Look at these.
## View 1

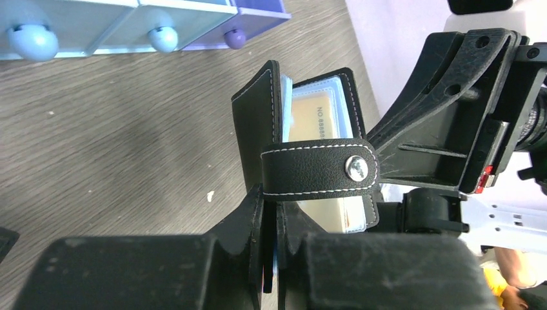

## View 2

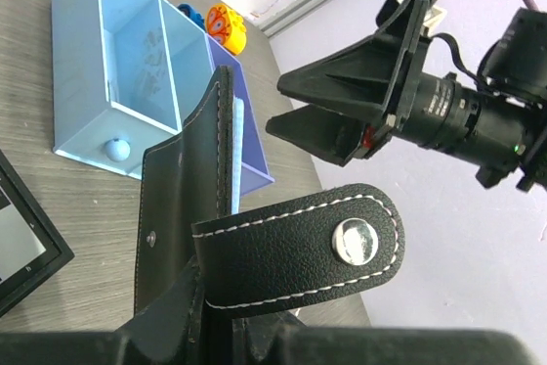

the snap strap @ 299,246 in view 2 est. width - 0.020 metres
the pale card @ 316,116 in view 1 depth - 0.167 metres
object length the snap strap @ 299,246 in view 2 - 0.039 metres
